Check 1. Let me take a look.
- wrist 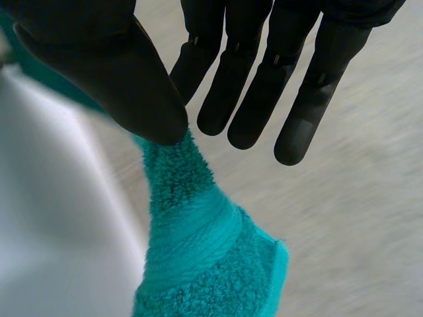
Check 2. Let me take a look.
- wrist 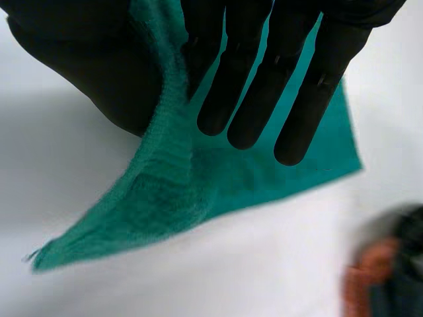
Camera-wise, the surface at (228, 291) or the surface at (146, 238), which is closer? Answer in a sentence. Of the surface at (146, 238) and the surface at (228, 291), the one nearer the lens is the surface at (146, 238).
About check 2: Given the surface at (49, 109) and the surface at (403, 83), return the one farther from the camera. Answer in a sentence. In terms of distance to the camera, between the surface at (49, 109) and the surface at (403, 83) the larger belongs to the surface at (403, 83).
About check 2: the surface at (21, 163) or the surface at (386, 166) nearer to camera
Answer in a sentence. Checking the surface at (21, 163) against the surface at (386, 166), the one with less depth is the surface at (21, 163).
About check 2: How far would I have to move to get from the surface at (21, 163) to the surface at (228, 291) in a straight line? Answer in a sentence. The 3D distance between the surface at (21, 163) and the surface at (228, 291) comes to 20.1 cm.
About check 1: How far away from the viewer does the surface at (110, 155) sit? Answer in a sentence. From the lens, the surface at (110, 155) is about 61.5 cm away.
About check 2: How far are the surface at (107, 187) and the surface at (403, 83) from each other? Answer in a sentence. The direct distance between the surface at (107, 187) and the surface at (403, 83) works out to 51.1 cm.
